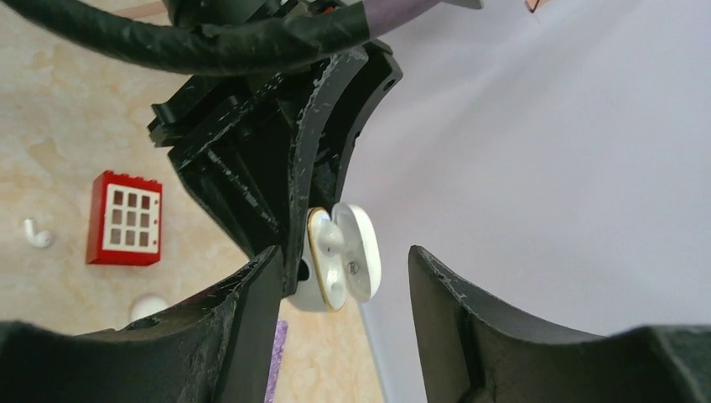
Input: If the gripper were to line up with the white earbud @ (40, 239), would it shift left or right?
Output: left
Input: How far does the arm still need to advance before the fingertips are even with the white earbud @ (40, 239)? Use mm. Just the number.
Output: 119
